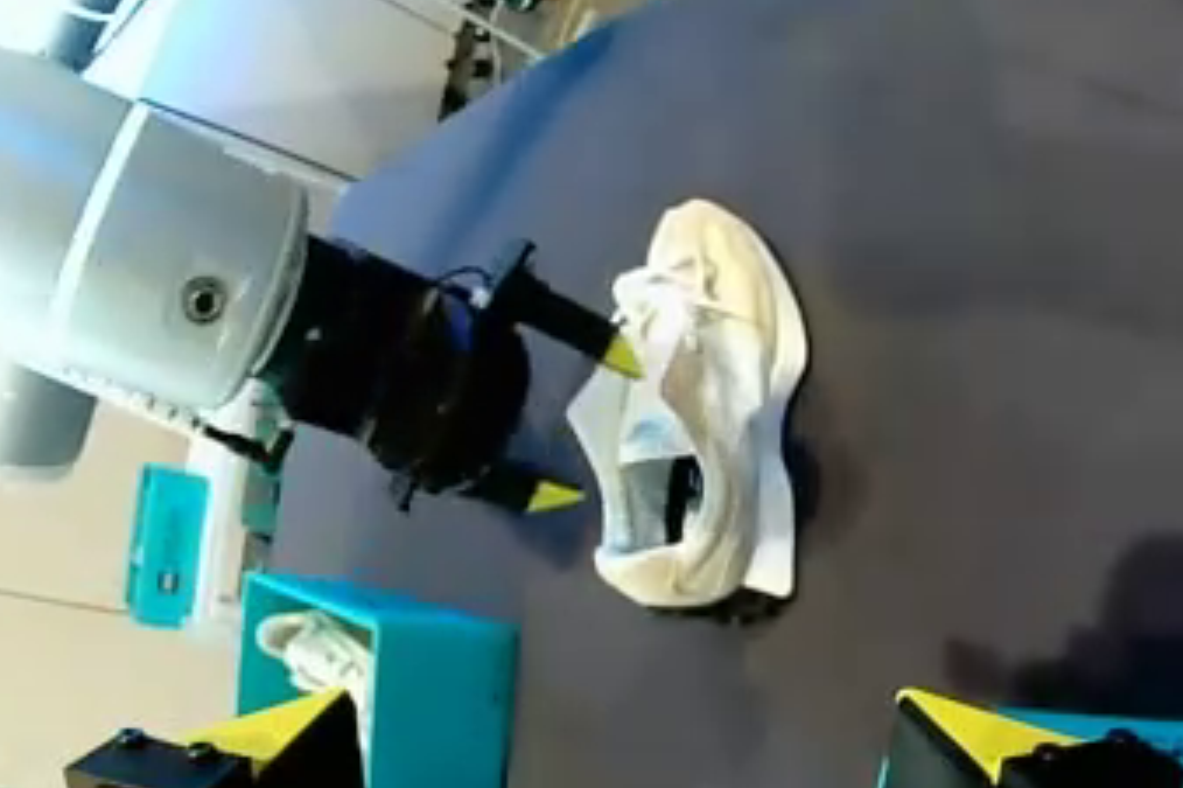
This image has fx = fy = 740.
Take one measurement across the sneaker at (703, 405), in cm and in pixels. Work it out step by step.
True span ≈ 13.3 cm
Edge pixels: (576, 398), (786, 411)
Apparent span = √((786 - 576)² + (411 - 398)²) = 210 px
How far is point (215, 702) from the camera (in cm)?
224.4
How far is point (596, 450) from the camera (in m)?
0.466
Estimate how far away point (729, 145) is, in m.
0.575
